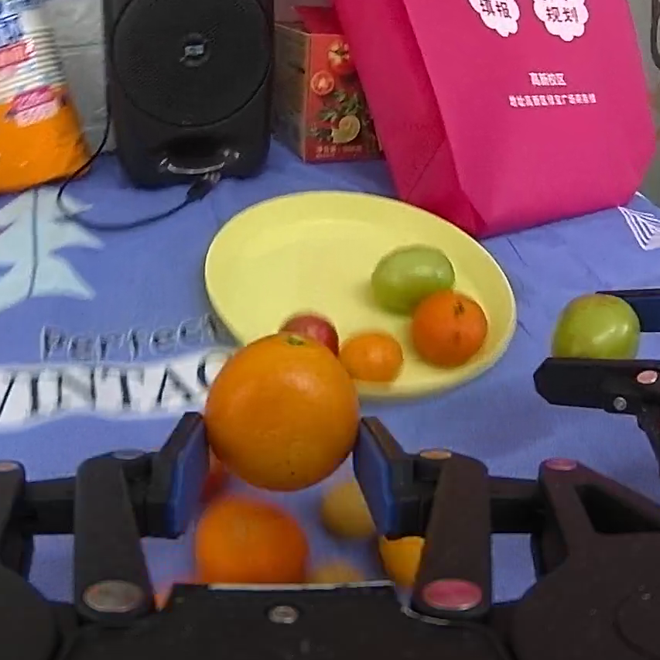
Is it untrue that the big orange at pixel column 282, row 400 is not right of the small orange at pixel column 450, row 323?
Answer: no
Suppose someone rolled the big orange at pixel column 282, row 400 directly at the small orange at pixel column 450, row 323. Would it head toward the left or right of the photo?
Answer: right
